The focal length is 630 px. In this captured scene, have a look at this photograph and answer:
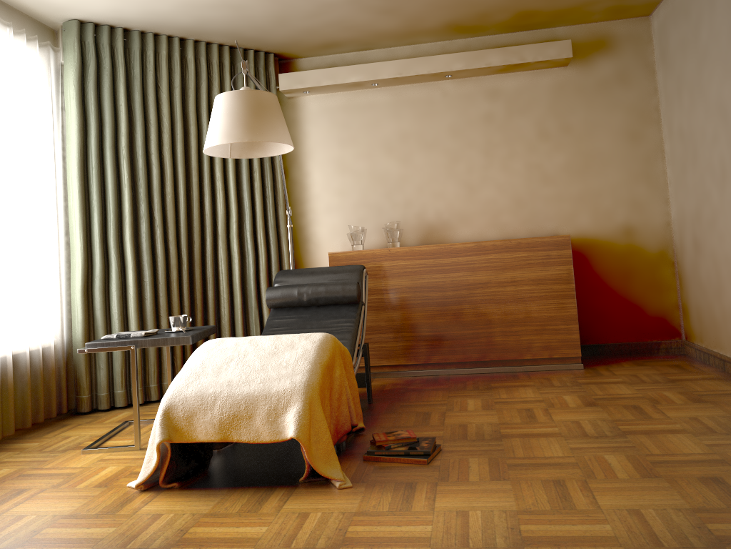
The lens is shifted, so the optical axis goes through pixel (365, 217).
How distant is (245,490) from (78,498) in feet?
2.11

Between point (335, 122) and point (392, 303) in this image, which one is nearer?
point (392, 303)

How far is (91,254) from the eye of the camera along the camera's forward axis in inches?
157

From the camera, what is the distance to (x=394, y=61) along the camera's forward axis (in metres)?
4.72

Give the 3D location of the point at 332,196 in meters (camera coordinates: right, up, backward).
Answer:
(-0.26, 0.17, -4.97)

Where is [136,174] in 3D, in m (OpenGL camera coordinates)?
(-1.52, 0.28, -4.18)

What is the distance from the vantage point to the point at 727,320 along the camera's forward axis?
3736 mm

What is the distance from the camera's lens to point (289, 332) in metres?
3.61

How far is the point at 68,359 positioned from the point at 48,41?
198 cm

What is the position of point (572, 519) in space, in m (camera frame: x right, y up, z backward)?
(0.62, -0.91, -1.90)

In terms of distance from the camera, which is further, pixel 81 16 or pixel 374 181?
pixel 374 181

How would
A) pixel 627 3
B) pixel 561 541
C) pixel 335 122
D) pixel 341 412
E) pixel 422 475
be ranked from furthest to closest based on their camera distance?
pixel 335 122 > pixel 627 3 > pixel 341 412 > pixel 422 475 > pixel 561 541

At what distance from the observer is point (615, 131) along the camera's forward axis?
4667 millimetres

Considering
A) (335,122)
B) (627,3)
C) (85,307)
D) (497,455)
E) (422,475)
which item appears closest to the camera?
(422,475)

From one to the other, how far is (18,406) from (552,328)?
3.27 meters

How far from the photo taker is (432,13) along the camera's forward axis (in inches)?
170

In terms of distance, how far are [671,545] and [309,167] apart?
12.4ft

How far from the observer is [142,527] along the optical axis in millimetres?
2076

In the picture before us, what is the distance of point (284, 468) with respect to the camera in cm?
257

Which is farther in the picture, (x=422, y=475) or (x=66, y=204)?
(x=66, y=204)

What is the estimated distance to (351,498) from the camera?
2196mm

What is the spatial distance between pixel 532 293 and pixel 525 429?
59.1 inches

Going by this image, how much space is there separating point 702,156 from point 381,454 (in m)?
2.78
